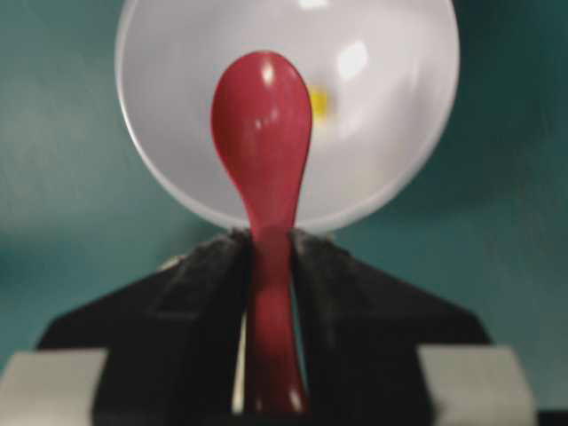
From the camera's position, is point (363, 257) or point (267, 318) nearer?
point (267, 318)

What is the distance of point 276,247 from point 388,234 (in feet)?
0.597

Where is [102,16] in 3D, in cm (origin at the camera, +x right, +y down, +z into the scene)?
(-11.2, -12.8, 35.9)

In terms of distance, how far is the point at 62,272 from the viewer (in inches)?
15.05

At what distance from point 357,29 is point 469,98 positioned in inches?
2.81

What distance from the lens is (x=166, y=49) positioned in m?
0.307

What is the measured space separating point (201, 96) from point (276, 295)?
0.196 m

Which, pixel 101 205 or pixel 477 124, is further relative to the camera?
pixel 101 205

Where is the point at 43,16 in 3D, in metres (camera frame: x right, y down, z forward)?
(-0.153, -0.132, 0.370)

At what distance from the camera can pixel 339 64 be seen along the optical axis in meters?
0.317

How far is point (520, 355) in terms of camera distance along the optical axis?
321 mm

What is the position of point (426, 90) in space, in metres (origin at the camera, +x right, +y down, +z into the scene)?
(0.069, -0.062, 0.272)

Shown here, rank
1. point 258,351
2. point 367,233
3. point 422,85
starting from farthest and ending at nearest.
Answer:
point 367,233 > point 422,85 > point 258,351

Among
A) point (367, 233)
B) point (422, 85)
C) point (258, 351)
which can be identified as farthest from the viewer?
point (367, 233)

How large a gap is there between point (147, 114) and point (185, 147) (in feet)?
0.086

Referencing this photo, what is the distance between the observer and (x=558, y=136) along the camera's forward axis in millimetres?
305

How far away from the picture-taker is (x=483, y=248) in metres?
0.319

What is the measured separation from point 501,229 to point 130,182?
0.223 metres

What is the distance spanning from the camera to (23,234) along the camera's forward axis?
385 mm

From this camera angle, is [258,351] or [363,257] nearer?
[258,351]

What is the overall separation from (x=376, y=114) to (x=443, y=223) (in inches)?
2.85

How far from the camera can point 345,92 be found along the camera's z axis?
317 millimetres

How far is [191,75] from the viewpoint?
0.320 meters
